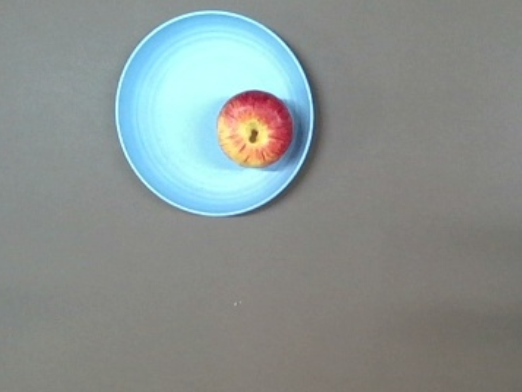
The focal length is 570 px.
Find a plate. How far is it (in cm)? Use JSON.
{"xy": [173, 111], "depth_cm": 58.1}
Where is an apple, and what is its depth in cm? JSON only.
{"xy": [255, 129], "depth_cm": 52.3}
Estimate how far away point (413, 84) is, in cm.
57.6
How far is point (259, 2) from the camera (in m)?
0.566
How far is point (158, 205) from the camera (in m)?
0.607
